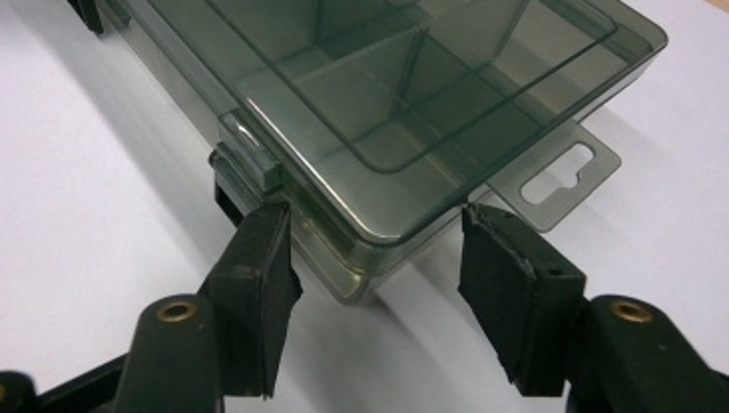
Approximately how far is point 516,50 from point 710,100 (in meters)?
0.152

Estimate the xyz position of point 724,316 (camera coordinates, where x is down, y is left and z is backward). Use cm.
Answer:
(3.7, -12.0, -15.0)

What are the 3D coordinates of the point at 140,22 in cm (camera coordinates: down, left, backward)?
(-5.1, 6.2, -11.6)

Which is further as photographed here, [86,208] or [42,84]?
[42,84]

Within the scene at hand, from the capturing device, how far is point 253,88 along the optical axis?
3.45 inches

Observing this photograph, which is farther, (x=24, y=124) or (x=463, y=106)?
(x=24, y=124)

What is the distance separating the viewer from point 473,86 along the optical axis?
102mm

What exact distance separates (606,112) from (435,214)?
0.500 feet

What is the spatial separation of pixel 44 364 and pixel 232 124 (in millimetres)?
80

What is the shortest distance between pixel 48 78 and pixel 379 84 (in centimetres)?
13.2

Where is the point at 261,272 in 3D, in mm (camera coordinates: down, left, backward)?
(10, 16, -67)

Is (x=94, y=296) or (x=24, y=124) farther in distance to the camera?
(x=24, y=124)

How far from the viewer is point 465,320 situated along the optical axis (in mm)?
132

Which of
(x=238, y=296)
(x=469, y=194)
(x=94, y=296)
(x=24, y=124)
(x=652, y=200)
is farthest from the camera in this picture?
(x=652, y=200)

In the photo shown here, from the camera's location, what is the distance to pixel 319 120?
86 mm

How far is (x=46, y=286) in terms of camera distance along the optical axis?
0.114 meters

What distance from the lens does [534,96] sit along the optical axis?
4.16 inches

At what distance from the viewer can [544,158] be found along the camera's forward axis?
120 mm

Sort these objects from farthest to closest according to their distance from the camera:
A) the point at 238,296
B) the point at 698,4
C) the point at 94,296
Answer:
the point at 698,4 > the point at 94,296 > the point at 238,296

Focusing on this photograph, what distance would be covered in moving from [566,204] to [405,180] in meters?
0.056

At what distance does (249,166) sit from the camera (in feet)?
0.286

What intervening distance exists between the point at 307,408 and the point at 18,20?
0.181m

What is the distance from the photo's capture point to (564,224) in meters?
0.158
